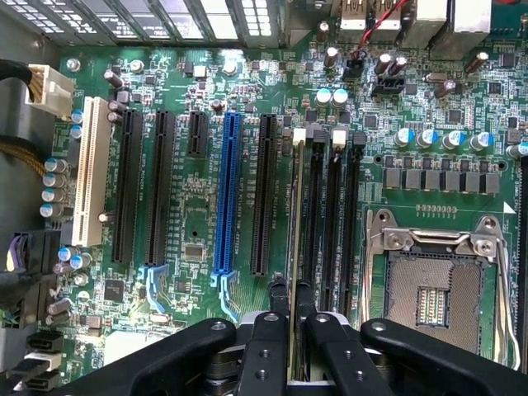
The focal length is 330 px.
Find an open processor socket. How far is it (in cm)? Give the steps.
Location: (429, 289)
Edges: (362, 283), (510, 292)
Size in pixels = sqrt((510 - 362)**2 + (292 - 283)**2) = 148 px
Actual size ~ 7.5 cm
Depth = focal length * actual size / size in pixels = 330 * 7.5 / 148 = 16.7 cm
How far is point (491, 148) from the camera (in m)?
0.177
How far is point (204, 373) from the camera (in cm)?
9.7
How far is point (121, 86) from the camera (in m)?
0.199
